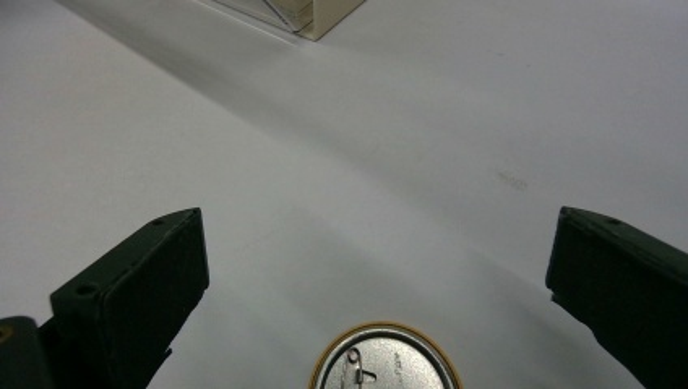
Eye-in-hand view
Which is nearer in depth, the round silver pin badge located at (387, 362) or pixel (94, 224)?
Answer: The round silver pin badge located at (387, 362) is in front.
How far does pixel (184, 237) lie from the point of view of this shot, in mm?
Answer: 76 millimetres or so.
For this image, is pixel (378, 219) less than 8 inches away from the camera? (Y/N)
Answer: Y
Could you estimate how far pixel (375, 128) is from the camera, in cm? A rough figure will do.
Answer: I'd say 16 centimetres.
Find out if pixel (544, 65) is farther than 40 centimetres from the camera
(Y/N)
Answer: N
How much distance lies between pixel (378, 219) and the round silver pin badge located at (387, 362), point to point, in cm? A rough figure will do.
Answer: Around 5 centimetres, point to point.
